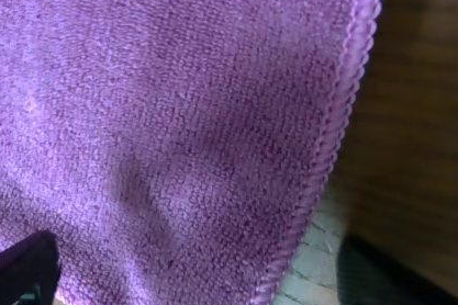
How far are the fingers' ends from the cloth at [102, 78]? 5.9 centimeters
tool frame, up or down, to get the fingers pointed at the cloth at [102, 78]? up
